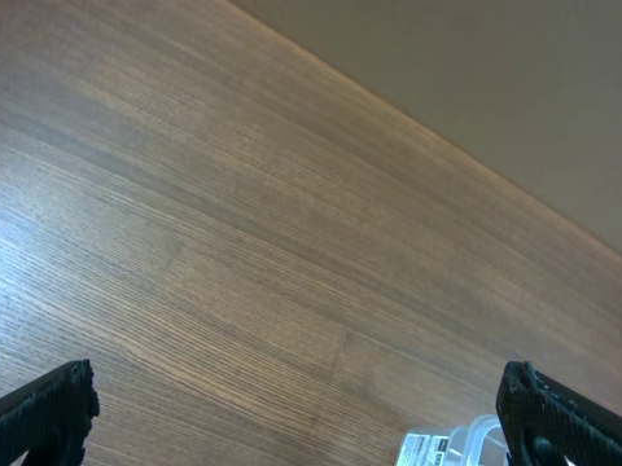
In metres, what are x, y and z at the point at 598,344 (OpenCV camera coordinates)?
(0.340, 0.133, 0.503)

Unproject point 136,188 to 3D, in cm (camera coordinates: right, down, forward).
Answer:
(-14.8, -3.8, 35.3)

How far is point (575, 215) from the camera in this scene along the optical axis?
1.828 feet

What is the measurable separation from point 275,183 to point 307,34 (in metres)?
0.192

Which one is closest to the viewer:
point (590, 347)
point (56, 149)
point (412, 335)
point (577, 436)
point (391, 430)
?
point (577, 436)

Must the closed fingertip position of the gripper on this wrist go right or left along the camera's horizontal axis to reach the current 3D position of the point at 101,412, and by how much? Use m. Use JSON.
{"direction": "left", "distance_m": 0.142}

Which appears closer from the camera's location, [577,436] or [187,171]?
[577,436]

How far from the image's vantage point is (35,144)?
0.334 meters

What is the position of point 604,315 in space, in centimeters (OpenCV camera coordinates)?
(36.3, 10.2, 52.6)

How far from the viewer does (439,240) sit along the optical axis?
0.464 m

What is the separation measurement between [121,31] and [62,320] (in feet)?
0.923

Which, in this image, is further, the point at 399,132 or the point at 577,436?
the point at 399,132

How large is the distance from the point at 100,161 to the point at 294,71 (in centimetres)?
23.5

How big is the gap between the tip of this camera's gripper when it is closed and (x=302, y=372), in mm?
270

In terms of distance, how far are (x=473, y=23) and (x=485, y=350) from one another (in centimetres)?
32.2

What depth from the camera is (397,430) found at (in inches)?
14.40

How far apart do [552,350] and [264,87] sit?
1.403 feet

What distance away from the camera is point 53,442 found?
81mm

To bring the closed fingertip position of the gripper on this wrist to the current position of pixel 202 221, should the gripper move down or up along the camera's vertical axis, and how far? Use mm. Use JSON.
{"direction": "up", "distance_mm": 44}

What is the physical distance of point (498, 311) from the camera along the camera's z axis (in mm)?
461

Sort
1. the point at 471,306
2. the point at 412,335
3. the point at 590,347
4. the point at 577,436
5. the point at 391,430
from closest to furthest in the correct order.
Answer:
the point at 577,436, the point at 391,430, the point at 412,335, the point at 471,306, the point at 590,347

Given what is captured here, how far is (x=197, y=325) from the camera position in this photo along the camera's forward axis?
1.091ft

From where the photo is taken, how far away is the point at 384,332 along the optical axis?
0.396m

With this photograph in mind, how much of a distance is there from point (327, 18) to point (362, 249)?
0.251 m

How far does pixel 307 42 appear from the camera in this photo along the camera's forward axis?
0.483 m

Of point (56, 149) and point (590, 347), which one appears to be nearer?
point (56, 149)

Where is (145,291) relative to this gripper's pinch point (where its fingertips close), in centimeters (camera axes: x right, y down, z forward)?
(-12.6, 1.2, 23.1)
